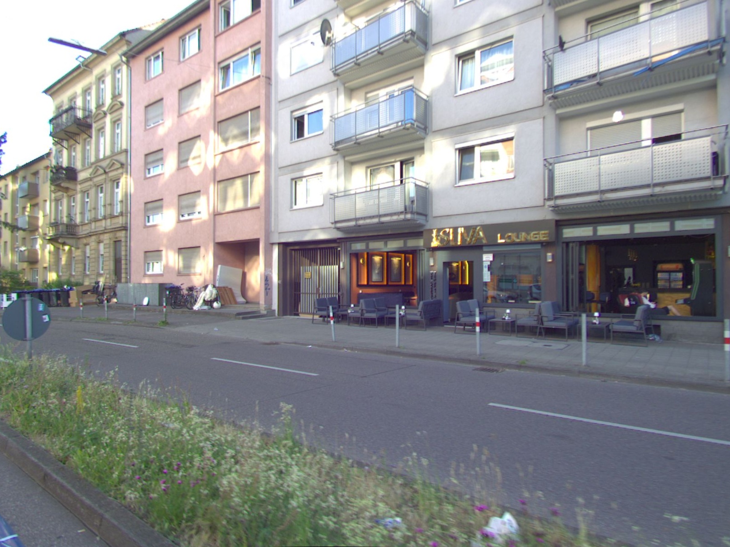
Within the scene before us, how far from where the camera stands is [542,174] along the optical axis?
13095mm

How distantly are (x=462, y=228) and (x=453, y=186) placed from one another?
1.35 m

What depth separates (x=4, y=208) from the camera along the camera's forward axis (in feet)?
140

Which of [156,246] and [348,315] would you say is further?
[156,246]

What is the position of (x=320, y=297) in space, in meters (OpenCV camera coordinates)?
(-1.87, 1.00, 18.96)

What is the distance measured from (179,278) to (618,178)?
68.1ft

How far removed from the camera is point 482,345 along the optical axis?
11.0m

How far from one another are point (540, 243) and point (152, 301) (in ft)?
64.7

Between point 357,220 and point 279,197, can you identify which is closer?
point 357,220

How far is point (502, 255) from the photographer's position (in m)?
14.1

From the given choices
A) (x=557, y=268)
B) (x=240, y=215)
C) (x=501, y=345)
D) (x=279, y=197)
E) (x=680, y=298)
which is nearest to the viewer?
(x=501, y=345)

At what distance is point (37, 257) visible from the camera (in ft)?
121

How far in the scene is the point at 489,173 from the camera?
1450cm

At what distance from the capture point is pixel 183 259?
2420 cm

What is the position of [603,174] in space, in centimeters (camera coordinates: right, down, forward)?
(615, -249, 1229)

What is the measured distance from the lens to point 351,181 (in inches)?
697

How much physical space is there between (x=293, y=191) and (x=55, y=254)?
27042mm

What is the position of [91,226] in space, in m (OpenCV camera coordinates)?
(-18.92, -3.16, 30.23)

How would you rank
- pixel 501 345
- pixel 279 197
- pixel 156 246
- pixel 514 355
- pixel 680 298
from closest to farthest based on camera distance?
1. pixel 514 355
2. pixel 501 345
3. pixel 680 298
4. pixel 279 197
5. pixel 156 246

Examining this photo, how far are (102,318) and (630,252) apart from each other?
22.4 meters

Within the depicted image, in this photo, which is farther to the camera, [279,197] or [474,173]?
[279,197]

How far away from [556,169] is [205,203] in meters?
17.0

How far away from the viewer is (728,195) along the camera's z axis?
35.5ft
